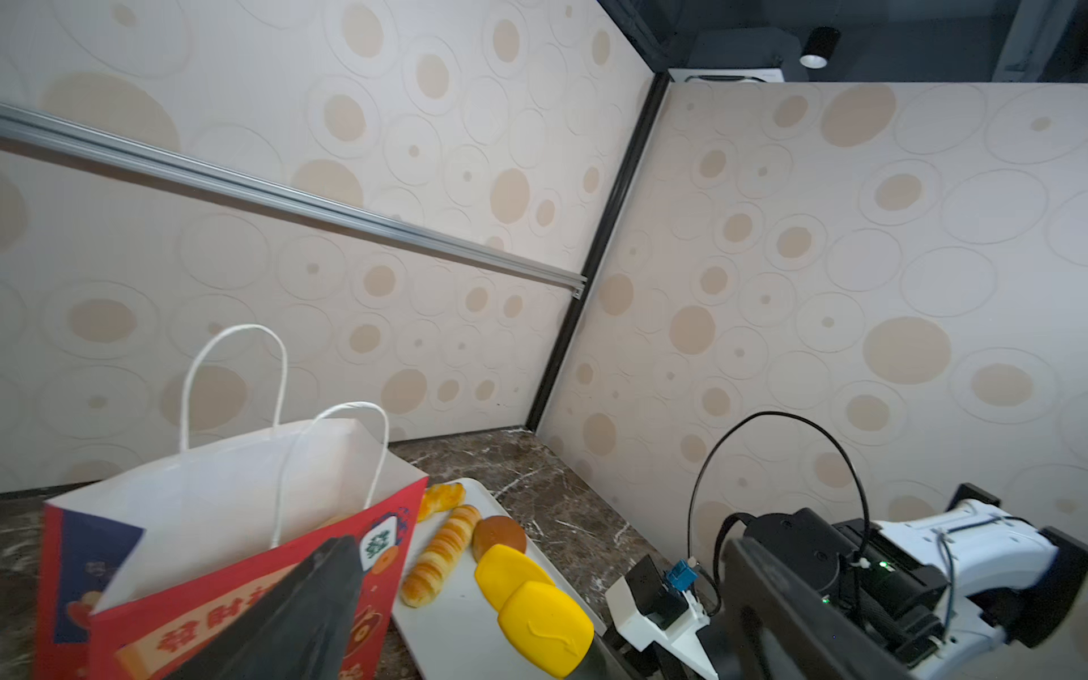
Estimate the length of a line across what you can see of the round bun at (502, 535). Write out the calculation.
Actual size ≈ 8.9 cm
Edges: (472, 541), (524, 531)
Size in pixels = √((524 − 472)² + (541 − 531)²) = 53 px
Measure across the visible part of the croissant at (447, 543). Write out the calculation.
Actual size ≈ 18.4 cm
Edges: (409, 606), (471, 506)
Size in pixels = √((471 − 409)² + (606 − 506)²) = 118 px
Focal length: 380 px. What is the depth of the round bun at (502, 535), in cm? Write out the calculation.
Depth = focal length × actual size ÷ size in pixels = 380 × 8.9 ÷ 53 = 63.8 cm
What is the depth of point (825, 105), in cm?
71.9
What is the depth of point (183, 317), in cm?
54.2
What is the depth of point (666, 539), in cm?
88.5
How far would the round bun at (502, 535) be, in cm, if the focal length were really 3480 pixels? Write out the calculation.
Depth = focal length × actual size ÷ size in pixels = 3480 × 8.9 ÷ 53 = 584.4 cm
